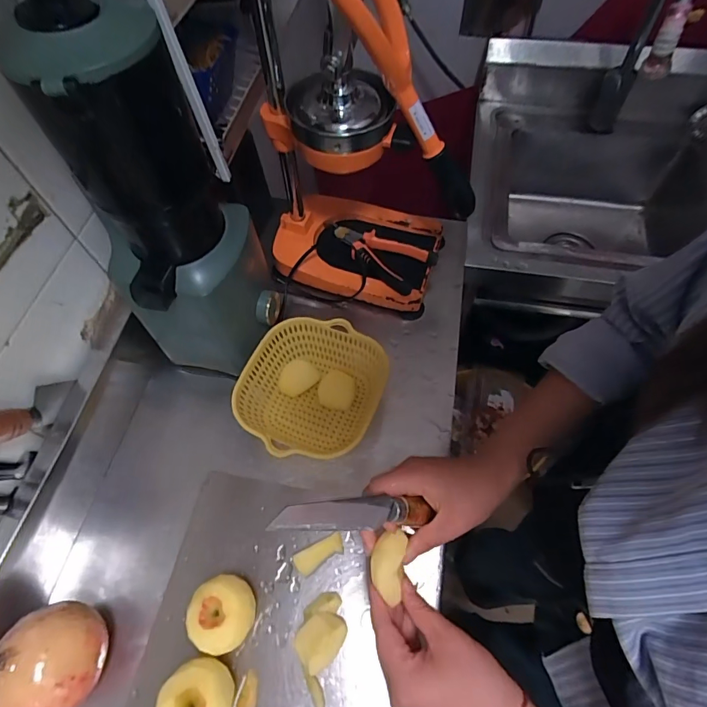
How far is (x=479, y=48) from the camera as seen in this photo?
121.8cm

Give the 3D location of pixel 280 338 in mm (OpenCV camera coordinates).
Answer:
(-97, -20, 567)

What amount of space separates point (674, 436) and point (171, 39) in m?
0.501

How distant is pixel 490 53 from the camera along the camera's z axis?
0.822 metres

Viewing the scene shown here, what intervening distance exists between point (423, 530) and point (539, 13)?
4.353 feet

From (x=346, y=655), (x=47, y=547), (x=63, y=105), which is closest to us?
(x=63, y=105)

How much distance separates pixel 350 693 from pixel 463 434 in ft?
2.176

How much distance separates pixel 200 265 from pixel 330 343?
0.204 metres

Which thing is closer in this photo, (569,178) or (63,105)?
(63,105)

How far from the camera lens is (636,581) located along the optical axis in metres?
0.235

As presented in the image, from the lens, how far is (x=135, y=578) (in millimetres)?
492

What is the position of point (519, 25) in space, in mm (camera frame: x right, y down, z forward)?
(443, -877, 1120)

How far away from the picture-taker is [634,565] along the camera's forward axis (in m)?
0.236

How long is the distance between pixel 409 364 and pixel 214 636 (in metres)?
0.384

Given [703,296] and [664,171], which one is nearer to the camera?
[703,296]

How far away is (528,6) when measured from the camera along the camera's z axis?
3.519 feet

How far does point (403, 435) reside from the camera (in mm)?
553

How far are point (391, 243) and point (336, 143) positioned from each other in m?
0.216

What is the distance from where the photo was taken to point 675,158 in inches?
33.69

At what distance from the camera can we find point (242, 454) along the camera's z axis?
54.8 centimetres

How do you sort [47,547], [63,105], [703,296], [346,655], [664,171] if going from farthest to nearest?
[664,171], [47,547], [346,655], [703,296], [63,105]

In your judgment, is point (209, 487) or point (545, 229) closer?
point (209, 487)

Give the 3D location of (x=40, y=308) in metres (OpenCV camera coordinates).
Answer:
(-0.332, -0.048, 0.452)
